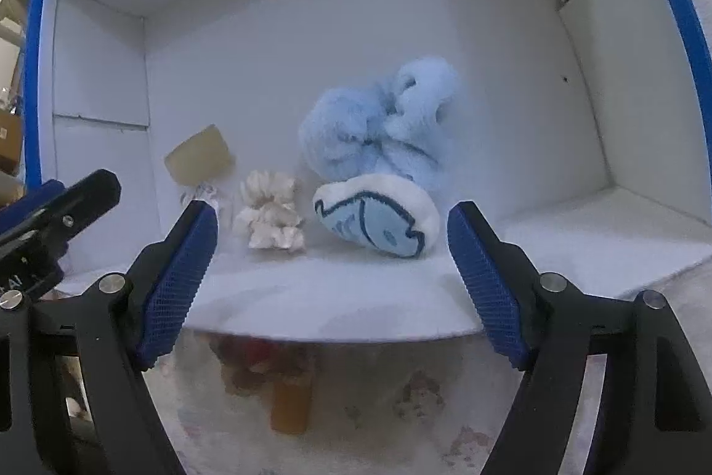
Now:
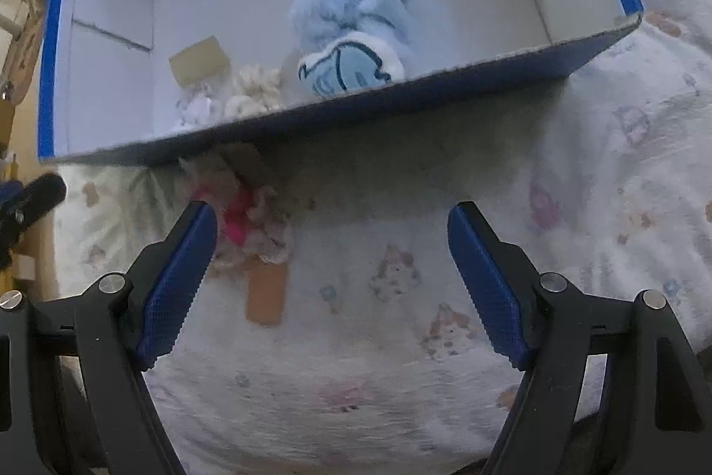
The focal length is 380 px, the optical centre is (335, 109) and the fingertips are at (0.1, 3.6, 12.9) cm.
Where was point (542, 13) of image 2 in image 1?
[598, 123]
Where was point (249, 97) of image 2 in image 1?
[260, 209]
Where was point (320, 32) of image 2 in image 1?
[339, 156]
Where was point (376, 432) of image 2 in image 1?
out of view
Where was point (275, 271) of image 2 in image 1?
[299, 391]
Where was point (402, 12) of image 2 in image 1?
[438, 137]
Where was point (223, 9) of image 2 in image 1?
[224, 92]
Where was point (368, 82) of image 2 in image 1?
[397, 242]
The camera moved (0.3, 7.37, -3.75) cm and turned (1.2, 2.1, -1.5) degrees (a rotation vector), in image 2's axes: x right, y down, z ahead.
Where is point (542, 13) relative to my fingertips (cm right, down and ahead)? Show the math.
Match in image 1: (598, 123)
Lens distortion: too large to triangulate
Estimated depth: about 21.4 cm
Right of the camera: about 13.4 cm
Down from the camera: about -6.2 cm
From the fingertips = (right, down, depth) - fingertips = (13.4, -6.2, 21.4) - (0.1, 3.6, 12.9) = (13.3, -9.8, 8.5) cm
Is that point where the fingertips would close? no
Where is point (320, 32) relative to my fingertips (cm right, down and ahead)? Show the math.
Match in image 1: (339, 156)
Lens distortion: small
Corrected for the turn = (339, 156) rotated by (-1.2, -2.1, 1.5) degrees = (324, 164)
Disparity in y = 164 - 32 = 132 px
Pixels from centre = 164 - 109 = 55 px
Depth = (focal length * move down - pixels from centre * move ahead) / disparity = (380 * 7.37 - 55 * (-3.75)) / 132 = (2800.6 - (-206.25)) / 132 = 3006.85 / 132 = 22.8 cm
Right of the camera = (x - centre x) * depth / focal length = (320 - 335) * 22.8 / 380 = -0.9 cm
Down from the camera = (y - centre y) * depth / focal length = (32 - 109) * 22.8 / 380 = -4.6 cm
From the fingertips = (right, down, depth) - fingertips = (-0.9, -4.6, 22.8) - (0.1, 3.6, 12.9) = (-1.0, -8.2, 9.9) cm
Is that point where the fingertips would close? no
